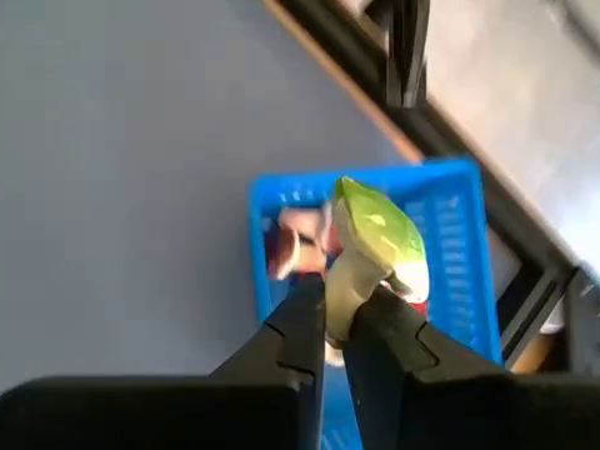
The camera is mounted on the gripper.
Question: how far away is the surface at 38,285 from the camera in this shot
I need it in centimeters. No need to be exact.
Answer: 20 cm

Question: Checking: how far is the blue basket @ 463,270 from my camera right now (centimeters)? No need to be exact.
Answer: 22 cm

Question: If I'm looking through this camera, how far away is the surface at 50,74 (centimeters)? No need to be exact.
Answer: 20 cm

Question: For the surface at 515,230 and the surface at 28,273, how much farther from the camera is the first (centimeters)? No need to be exact.
Answer: 6 cm

Question: The surface at 206,295 is how far from the camera (centimeters)? No need to be exact.
Answer: 22 cm

Question: please estimate depth for the surface at 243,316
I need it in centimeters. No need to be exact.
Answer: 23 cm

Question: Is the surface at 155,345 in excess of 50 cm from the lens?
Answer: Nope

